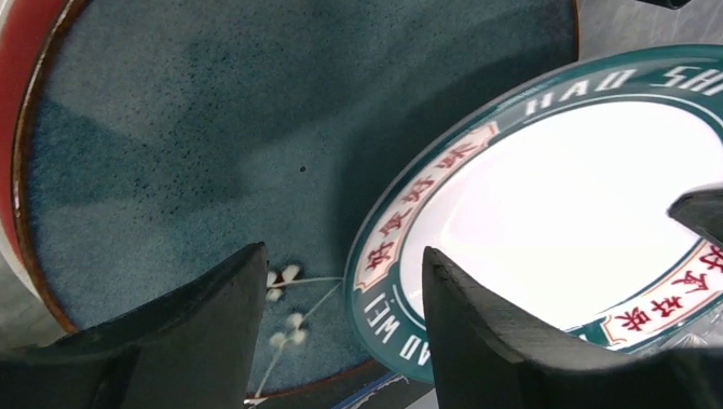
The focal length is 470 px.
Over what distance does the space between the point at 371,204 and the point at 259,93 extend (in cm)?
7.3

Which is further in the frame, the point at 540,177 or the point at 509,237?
the point at 509,237

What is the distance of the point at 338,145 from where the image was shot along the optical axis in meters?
0.171

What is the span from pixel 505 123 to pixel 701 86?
66 millimetres

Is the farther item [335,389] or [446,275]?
[335,389]

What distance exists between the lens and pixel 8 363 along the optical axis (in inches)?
1.63

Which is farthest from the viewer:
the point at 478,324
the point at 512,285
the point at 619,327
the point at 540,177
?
the point at 619,327

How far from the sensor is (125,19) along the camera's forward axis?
10.4 cm

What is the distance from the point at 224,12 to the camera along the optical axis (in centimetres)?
11.6

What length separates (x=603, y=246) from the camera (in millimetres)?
225

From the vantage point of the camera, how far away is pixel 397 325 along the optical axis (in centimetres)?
22.2

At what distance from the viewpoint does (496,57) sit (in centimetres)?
17.7

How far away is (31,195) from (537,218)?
0.185m

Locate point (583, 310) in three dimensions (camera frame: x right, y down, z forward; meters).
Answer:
(0.121, 0.058, 0.253)

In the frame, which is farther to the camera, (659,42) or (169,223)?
(659,42)

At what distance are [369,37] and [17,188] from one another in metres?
0.106

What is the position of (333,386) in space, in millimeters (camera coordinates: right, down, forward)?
(-18, 117, 300)

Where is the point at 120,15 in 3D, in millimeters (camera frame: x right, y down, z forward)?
(-54, -42, 103)

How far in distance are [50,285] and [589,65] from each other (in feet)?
0.544

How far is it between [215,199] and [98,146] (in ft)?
0.135

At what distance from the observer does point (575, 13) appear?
17.4 cm

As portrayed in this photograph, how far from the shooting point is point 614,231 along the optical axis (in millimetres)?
218

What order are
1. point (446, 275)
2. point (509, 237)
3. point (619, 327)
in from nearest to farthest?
point (446, 275) → point (509, 237) → point (619, 327)
